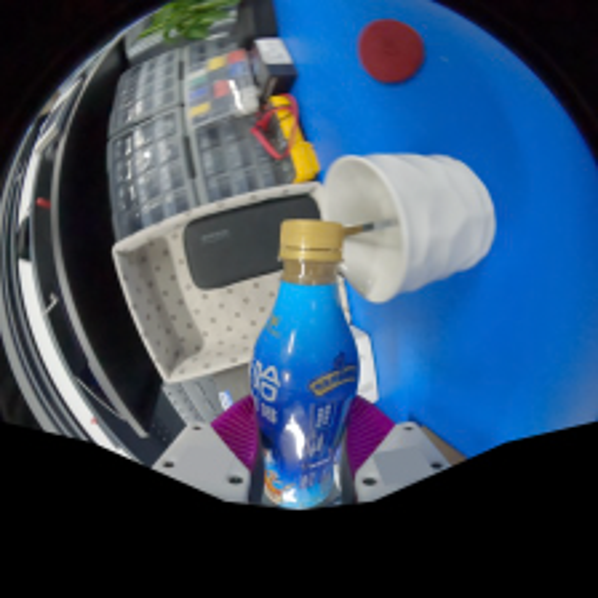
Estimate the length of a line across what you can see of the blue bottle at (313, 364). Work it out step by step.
Real size ≈ 4.4 cm
Edges: (252, 364), (356, 364)
Size in the image = 356 - 252 = 104 px
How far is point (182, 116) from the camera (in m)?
0.310
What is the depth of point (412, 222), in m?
0.086
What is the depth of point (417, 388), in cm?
25.6
